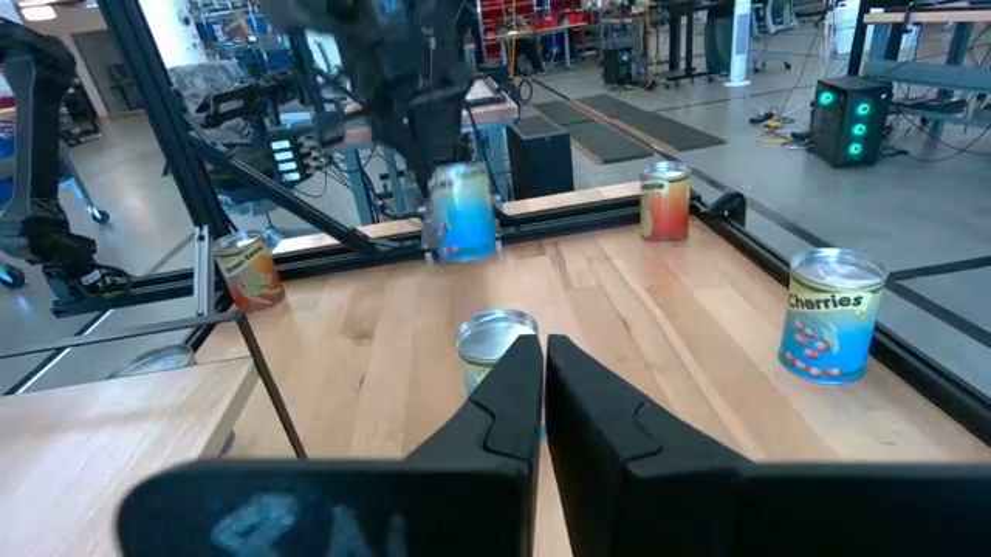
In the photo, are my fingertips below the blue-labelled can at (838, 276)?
yes

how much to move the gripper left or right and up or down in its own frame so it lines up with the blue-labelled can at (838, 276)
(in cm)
26.5 cm to the right, 8.6 cm down

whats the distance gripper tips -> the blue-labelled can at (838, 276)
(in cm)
39.8 cm

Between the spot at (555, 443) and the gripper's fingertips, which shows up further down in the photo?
the spot at (555, 443)

